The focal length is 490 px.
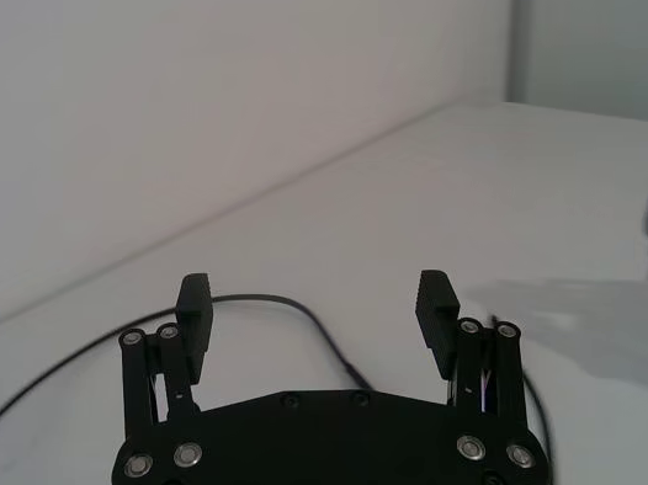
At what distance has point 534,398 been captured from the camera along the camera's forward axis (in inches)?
11.36

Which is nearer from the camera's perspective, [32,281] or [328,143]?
[32,281]

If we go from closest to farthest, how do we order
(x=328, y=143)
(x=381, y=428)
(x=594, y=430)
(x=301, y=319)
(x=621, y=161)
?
(x=381, y=428) → (x=594, y=430) → (x=301, y=319) → (x=621, y=161) → (x=328, y=143)

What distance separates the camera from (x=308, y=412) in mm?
110

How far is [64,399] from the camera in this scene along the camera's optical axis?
0.345 m

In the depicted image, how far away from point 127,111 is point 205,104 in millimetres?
82

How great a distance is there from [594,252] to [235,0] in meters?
0.393

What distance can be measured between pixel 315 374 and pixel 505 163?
1.155 feet

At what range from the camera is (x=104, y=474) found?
0.945 ft

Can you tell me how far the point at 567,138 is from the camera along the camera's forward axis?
22.84 inches

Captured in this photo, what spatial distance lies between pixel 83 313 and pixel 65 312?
19 millimetres

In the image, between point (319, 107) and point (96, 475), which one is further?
point (319, 107)

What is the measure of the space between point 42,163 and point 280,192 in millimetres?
262

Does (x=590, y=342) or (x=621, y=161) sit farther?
(x=621, y=161)

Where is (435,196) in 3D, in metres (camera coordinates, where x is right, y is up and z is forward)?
(0.116, 0.048, 0.515)

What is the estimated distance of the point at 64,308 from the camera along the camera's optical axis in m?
0.437

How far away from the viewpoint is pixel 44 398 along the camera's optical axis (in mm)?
349

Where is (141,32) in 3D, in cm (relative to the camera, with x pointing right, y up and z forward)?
(-16.1, 18.5, 41.7)

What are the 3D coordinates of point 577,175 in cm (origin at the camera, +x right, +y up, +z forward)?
(25.6, 6.8, 50.2)

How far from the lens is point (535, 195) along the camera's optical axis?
48.3 centimetres

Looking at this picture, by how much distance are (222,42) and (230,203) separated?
17.5 centimetres

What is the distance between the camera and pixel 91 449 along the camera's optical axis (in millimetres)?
304

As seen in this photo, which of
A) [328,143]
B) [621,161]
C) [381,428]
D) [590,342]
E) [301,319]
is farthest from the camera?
[328,143]
